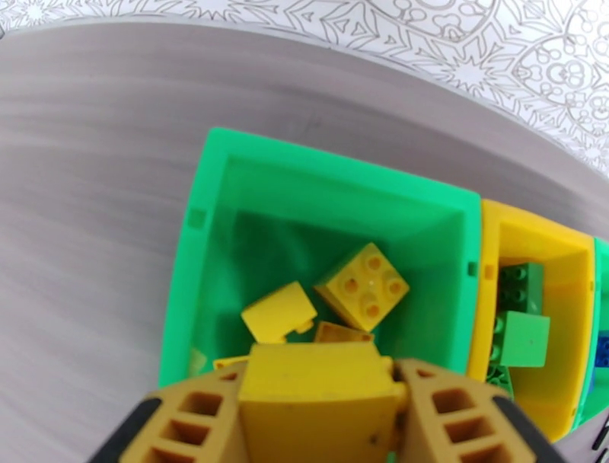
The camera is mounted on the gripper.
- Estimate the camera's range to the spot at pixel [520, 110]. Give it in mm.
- The spot at pixel [520, 110] lies at roughly 277 millimeters from the camera.
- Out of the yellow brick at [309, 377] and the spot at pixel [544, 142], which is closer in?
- Comparing how far the yellow brick at [309, 377] and the spot at pixel [544, 142] are from the camera, the nearer is the yellow brick at [309, 377].
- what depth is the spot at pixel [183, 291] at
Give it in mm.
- Seen from the camera, the spot at pixel [183, 291] lies at a depth of 97 millimeters.
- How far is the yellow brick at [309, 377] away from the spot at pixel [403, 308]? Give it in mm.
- The direct distance between the yellow brick at [309, 377] and the spot at pixel [403, 308] works out to 102 millimeters.
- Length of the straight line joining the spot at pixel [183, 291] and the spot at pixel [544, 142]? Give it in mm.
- The segment joining the spot at pixel [183, 291] and the spot at pixel [544, 142] has a length of 358 millimeters.
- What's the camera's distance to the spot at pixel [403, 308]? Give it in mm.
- From the lens, the spot at pixel [403, 308] is about 161 millimeters away.
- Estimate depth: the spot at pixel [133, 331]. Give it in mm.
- The z-distance from the camera to the spot at pixel [133, 331] is 154 millimeters.
